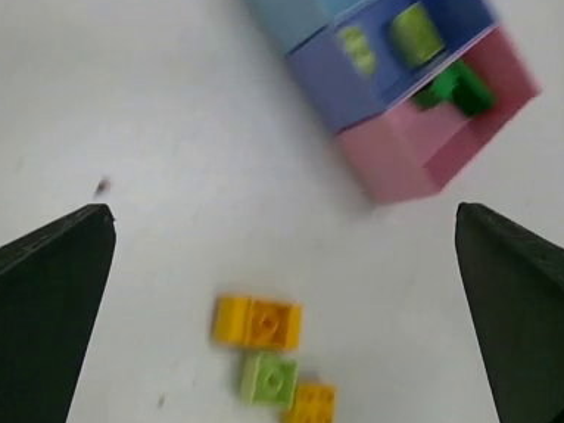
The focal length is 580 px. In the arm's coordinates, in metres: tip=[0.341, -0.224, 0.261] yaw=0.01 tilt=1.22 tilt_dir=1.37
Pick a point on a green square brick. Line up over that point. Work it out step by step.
Green square brick: pixel (267, 383)
Going straight down, the gripper lands at: (93, 275)
Gap right in the picture ≈ 0.114 m
Gap up in the picture ≈ -0.069 m
Picture right, in the arm's axes = (cos(yaw), sin(yaw)) = (cos(0.01), sin(0.01)) = (1.000, 0.010)
Picture up, in the arm's axes = (-sin(yaw), cos(yaw)) = (-0.010, 1.000)
Move = gap right · picture right + gap up · picture up = 0.114 · (1.000, 0.010) + (-0.069) · (-0.010, 1.000) = (0.115, -0.068) m
New position = tip + move = (0.341, -0.224) + (0.115, -0.068) = (0.456, -0.292) m
Distance to move = √(0.115² + (-0.068)²) = 0.134 m
Lined up to begin with (within 0.02 m)? 0.134 ≥ 0.02, so no
